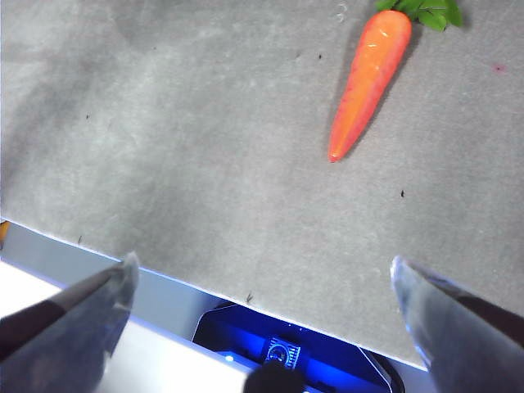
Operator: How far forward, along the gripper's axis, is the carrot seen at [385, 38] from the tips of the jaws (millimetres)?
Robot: Looks like 230 millimetres.
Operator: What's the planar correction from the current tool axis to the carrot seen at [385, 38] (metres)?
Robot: Move the gripper 0.10 metres right and 0.08 metres up.
